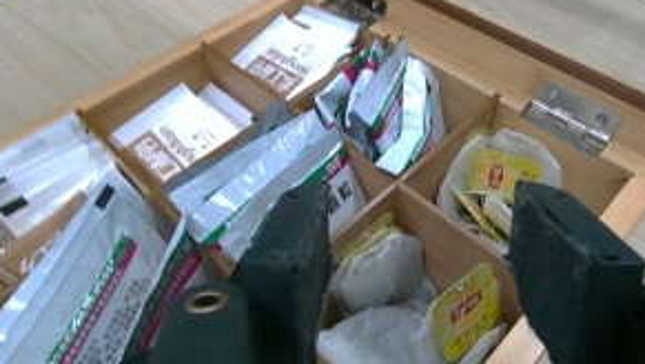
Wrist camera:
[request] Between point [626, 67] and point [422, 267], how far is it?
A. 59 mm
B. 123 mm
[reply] B. 123 mm
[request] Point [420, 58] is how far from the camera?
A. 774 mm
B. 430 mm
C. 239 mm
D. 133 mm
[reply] C. 239 mm
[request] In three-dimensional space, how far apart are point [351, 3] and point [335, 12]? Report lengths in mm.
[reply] 11 mm
